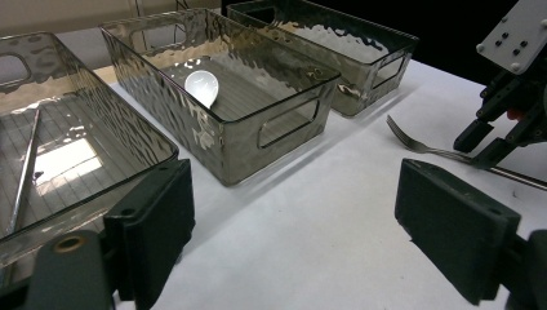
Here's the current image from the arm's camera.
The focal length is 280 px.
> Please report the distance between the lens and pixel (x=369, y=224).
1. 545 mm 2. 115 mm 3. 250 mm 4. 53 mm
3
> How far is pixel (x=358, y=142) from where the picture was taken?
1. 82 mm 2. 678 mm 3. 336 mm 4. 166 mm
3
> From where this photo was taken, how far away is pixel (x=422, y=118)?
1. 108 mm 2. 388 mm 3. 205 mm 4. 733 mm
2
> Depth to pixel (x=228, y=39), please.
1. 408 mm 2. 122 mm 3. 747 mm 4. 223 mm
1
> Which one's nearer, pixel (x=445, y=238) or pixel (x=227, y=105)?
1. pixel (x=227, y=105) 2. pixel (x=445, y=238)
2
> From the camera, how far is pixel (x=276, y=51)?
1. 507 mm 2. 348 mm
2
